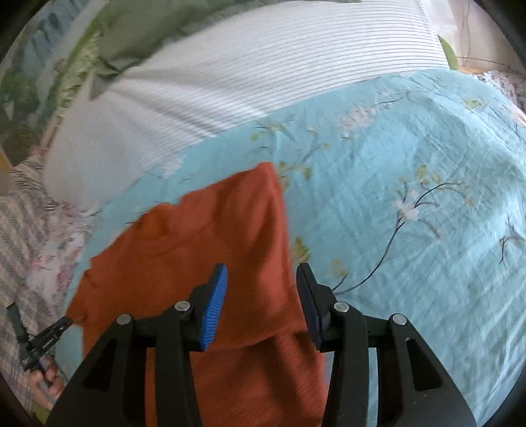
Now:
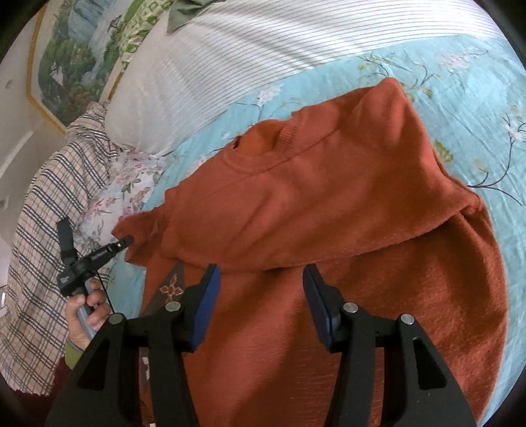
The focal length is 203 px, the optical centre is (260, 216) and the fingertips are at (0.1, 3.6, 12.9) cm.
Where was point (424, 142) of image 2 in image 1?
[274, 248]
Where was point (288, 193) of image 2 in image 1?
[172, 282]
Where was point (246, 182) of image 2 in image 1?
[145, 264]
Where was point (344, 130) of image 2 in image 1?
[218, 222]
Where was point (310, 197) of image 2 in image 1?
[185, 290]
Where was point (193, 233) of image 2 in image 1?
[111, 305]
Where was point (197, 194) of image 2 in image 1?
[114, 267]
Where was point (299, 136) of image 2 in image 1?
[182, 226]
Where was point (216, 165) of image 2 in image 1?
[127, 242]
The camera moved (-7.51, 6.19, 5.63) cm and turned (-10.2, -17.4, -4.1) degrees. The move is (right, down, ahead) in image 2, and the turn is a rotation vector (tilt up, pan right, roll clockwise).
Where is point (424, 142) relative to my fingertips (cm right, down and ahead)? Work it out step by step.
Match in image 1: (274, 248)
Lens distortion: too large to triangulate
Estimated depth ≈ 12.9 cm
Right of the camera ≈ 14.9 cm
Down from the camera ≈ -6.7 cm
From the fingertips = (right, down, depth) − fingertips = (14.9, -6.7, 12.9) − (0.1, 3.6, 12.9) = (14.8, -10.3, 0.0) cm
If I closed now, would that point be between the fingertips? no
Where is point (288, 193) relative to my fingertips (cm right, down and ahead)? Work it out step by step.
Match in image 1: (172, 282)
Lens distortion: too large to triangulate
Estimated depth ≈ 22.8 cm
Right of the camera = (x − centre x) × depth ÷ focal length = (288 − 260) × 22.8 ÷ 203 = 3.1 cm
Down from the camera = (y − centre y) × depth ÷ focal length = (193 − 216) × 22.8 ÷ 203 = -2.6 cm
From the fingertips = (right, down, depth) − fingertips = (3.1, -2.6, 22.8) − (0.1, 3.6, 12.9) = (3.0, -6.2, 9.9) cm
If I closed now, would that point be between the fingertips? no
